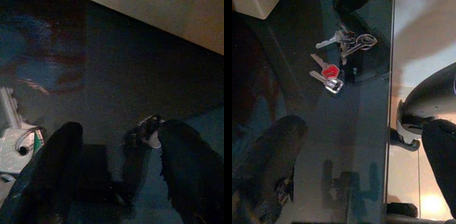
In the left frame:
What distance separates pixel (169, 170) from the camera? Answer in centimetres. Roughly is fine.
That's 8 centimetres.
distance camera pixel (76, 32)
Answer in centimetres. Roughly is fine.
About 13 centimetres.
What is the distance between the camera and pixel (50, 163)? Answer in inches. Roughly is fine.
Estimated at 3 inches.
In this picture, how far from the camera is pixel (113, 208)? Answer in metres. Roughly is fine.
Pixel (113, 208) sits about 0.12 metres away.
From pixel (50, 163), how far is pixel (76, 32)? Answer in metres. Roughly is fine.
Just about 0.10 metres.
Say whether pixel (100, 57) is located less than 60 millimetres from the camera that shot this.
no
